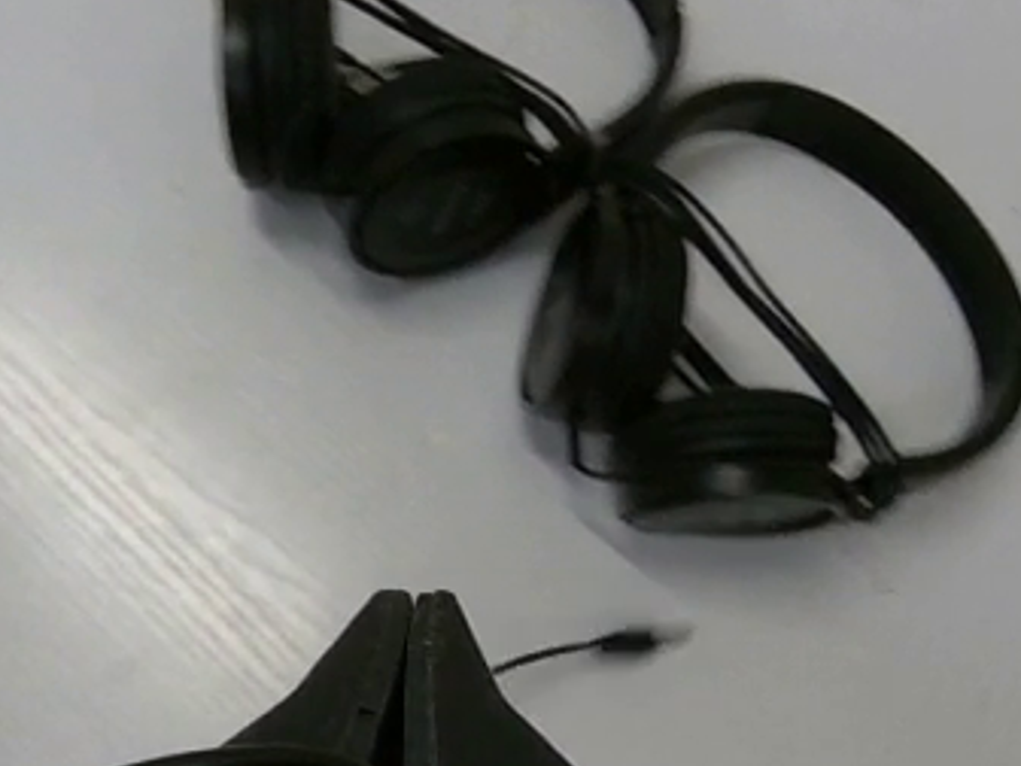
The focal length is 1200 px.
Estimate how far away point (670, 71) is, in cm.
40.0
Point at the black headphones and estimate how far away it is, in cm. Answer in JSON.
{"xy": [426, 159], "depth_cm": 34.1}
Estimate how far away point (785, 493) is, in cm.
32.7
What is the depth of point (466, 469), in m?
0.383
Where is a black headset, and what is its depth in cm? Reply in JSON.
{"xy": [718, 454], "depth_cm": 32.7}
